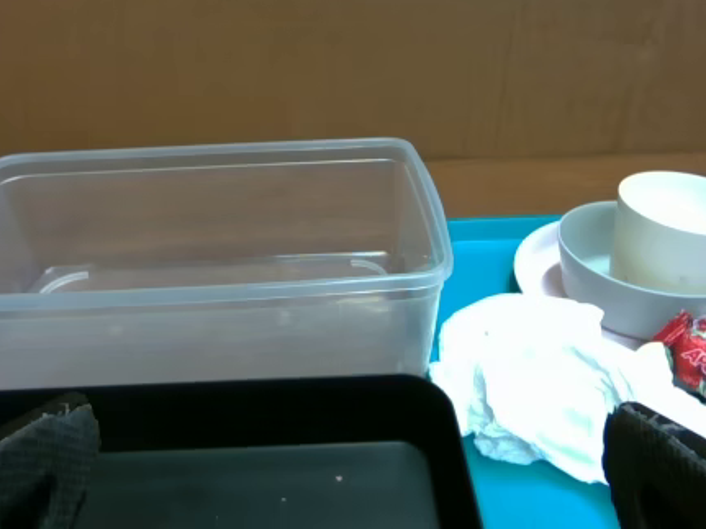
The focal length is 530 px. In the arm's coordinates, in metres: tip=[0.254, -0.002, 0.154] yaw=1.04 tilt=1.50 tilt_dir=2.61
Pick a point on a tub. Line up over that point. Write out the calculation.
Tub: at (158, 251)
Where the gripper would land: below the image
Offset right in the image ≈ -0.164 m
Offset up in the image ≈ 0.306 m
Image right, in the arm's axes = (cos(yaw), sin(yaw)) = (cos(1.04), sin(1.04)) = (0.506, 0.862)
Image up, in the arm's axes = (-sin(yaw), cos(yaw)) = (-0.862, 0.506)
Move = offset right × image right + offset up × image up = -0.164 × (0.506, 0.862) + 0.306 × (-0.862, 0.506) = (-0.347, 0.013) m
Goal = tip + move = (0.254, -0.002) + (-0.347, 0.013) = (-0.093, 0.011) m
Distance to move = √((-0.347)² + 0.013²) = 0.347 m
Lined up already (within 0.02 m)? 0.347 ≥ 0.02, so no
